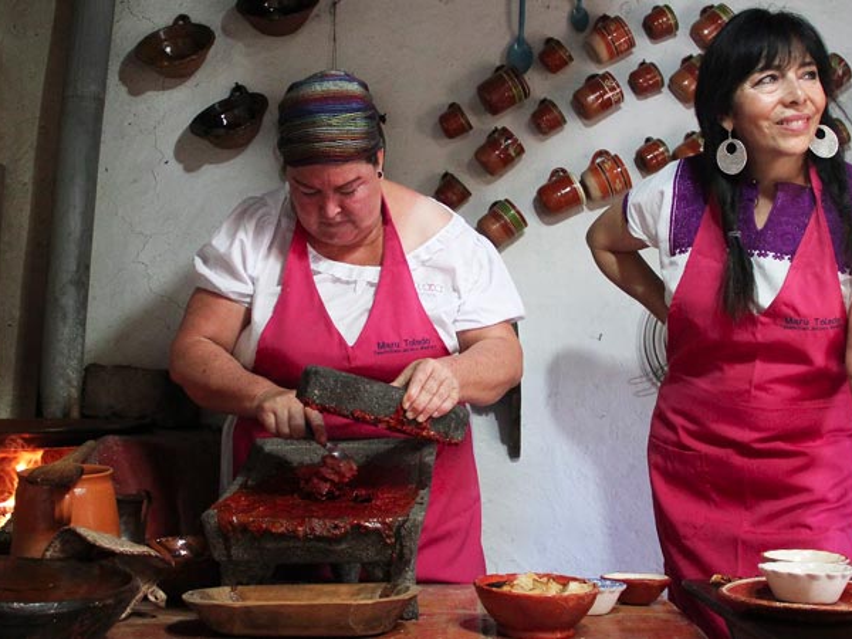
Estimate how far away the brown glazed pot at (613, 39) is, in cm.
397.5
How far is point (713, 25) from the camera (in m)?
4.023
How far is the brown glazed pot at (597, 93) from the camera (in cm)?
396.9
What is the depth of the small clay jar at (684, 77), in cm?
401.6
